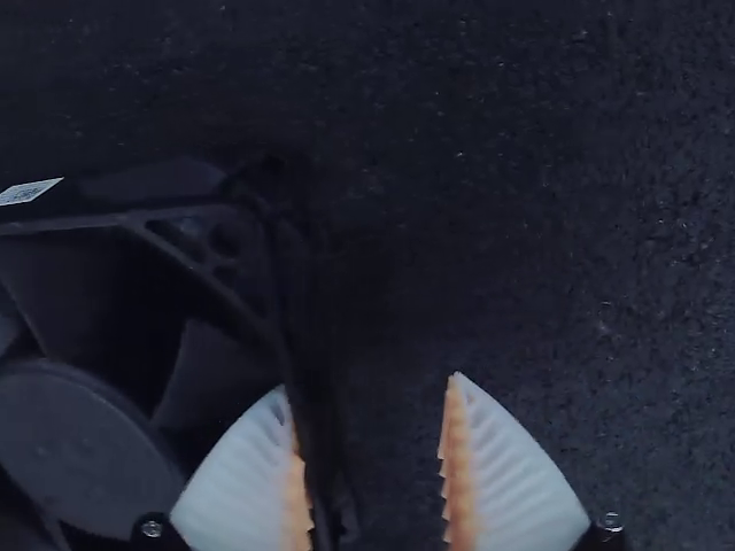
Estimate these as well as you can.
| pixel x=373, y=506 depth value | 5.3in |
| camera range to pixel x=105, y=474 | 4.1in |
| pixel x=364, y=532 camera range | 5.5in |
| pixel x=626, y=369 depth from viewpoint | 4.3in |
